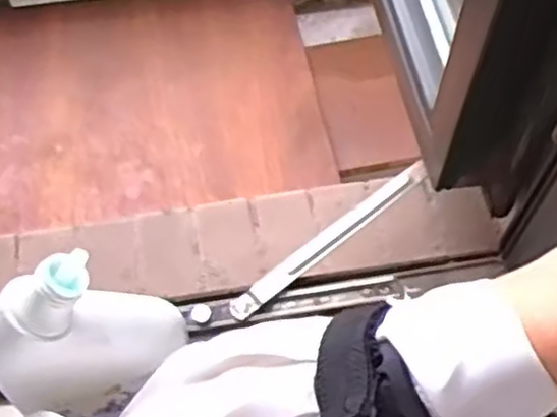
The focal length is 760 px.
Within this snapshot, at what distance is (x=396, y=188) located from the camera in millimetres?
597

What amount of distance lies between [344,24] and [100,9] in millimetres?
332

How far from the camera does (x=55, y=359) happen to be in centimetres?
33.0

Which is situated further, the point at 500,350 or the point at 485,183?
the point at 485,183

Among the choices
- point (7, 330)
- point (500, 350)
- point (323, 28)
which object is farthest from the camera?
point (323, 28)

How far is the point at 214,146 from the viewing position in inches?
34.29

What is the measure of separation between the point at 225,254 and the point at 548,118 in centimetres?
26.7

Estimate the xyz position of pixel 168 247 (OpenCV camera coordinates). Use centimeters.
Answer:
(-9.1, 3.2, 62.3)

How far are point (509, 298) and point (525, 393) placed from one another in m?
0.029

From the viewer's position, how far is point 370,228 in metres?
0.622

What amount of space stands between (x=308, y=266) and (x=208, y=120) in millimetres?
365

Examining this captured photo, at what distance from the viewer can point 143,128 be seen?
34.22 inches

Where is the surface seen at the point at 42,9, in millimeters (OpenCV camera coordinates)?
(-313, -264, 980)

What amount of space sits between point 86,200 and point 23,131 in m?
0.131

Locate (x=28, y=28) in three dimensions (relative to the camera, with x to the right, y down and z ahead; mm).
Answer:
(-326, -234, 961)

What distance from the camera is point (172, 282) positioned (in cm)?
60.7

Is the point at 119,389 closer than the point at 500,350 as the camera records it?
No

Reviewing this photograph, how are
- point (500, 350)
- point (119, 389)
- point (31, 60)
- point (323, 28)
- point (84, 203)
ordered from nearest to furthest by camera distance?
point (500, 350) → point (119, 389) → point (84, 203) → point (31, 60) → point (323, 28)

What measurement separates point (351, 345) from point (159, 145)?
626mm

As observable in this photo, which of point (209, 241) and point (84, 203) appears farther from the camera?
point (84, 203)

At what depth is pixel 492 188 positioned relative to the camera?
58.8 cm

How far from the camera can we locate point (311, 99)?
924 mm

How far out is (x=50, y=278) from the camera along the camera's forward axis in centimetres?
30.0
